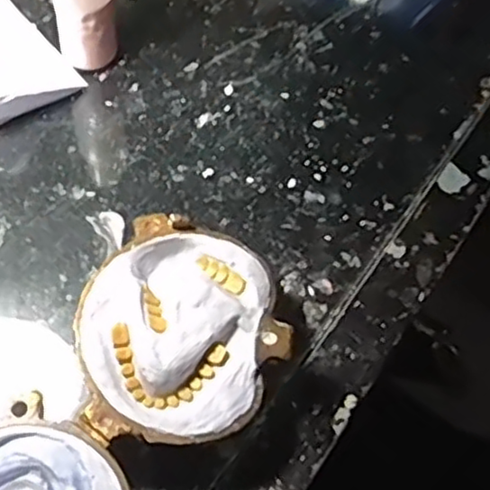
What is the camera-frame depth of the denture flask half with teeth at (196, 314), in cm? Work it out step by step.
Edge pixels: (176, 214), (176, 443)
True size across the view ≈ 11.0 cm
Apparent size = 443 - 214 = 229 px
Focal length ≈ 680 px
Distance from the camera = focal length · true size / apparent size = 680 · 11.0 / 229 = 32.7 cm
